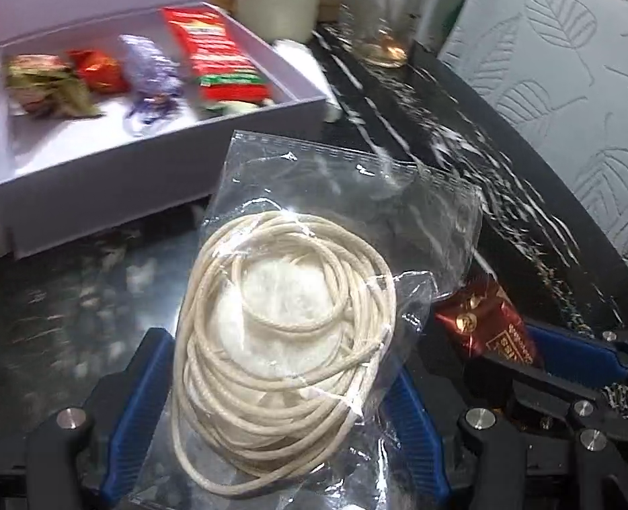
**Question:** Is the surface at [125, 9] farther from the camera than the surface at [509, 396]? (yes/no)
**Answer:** yes

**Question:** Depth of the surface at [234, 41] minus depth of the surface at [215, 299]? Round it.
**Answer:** approx. 0.23 meters

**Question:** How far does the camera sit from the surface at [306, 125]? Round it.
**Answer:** approx. 0.27 meters

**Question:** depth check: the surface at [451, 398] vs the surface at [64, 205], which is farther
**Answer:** the surface at [64, 205]

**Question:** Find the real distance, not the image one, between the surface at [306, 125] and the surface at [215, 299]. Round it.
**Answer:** approx. 0.19 meters

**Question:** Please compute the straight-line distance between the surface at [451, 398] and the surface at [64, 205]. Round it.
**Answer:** approx. 0.22 meters

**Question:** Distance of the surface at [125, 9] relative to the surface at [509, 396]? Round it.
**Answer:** approx. 0.42 meters

